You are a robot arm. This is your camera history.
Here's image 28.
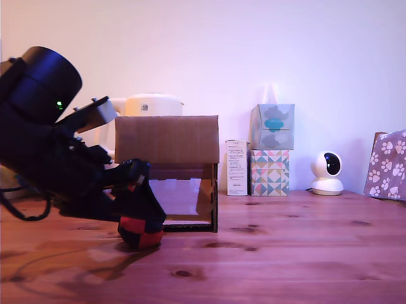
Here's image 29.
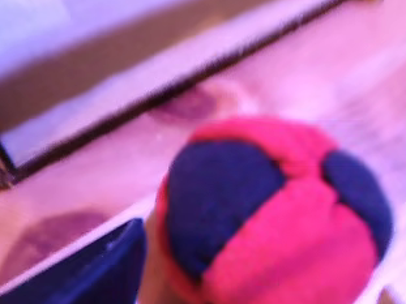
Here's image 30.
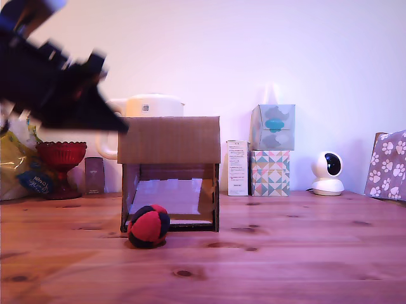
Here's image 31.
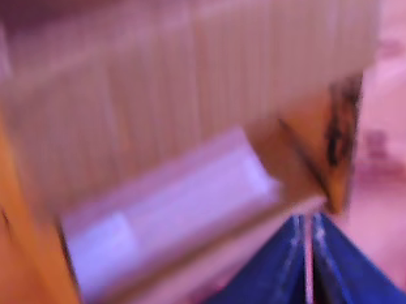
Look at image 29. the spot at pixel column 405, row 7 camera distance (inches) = 8.4
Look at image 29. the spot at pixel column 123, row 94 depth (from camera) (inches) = 7.5
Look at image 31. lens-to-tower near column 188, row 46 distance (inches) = 7.2
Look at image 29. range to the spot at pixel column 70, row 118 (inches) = 7.4
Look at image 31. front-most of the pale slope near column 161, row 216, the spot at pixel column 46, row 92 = spot at pixel column 46, row 92
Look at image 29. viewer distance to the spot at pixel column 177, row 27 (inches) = 7.7
